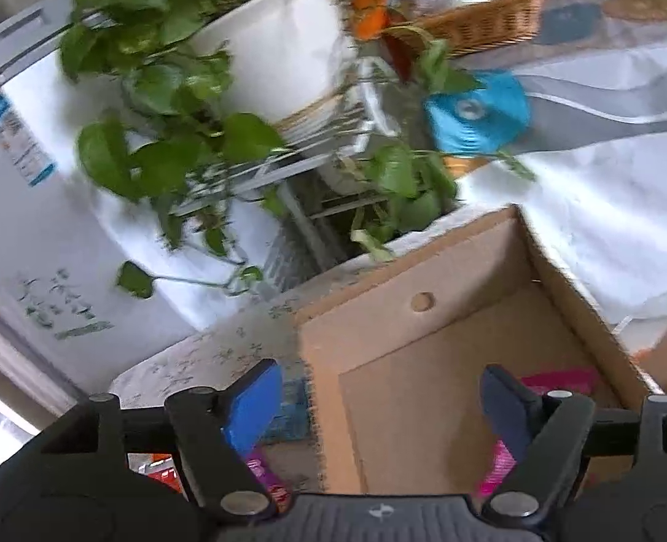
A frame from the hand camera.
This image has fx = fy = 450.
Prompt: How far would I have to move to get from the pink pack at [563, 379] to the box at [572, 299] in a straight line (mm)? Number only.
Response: 54

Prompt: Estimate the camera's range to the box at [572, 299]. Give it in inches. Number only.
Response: 10.7

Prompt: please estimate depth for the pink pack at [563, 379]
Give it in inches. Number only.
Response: 10.4

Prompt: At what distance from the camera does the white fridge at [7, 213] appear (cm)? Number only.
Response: 47.6

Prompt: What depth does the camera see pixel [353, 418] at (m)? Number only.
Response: 0.338

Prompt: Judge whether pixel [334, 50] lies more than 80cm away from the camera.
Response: no

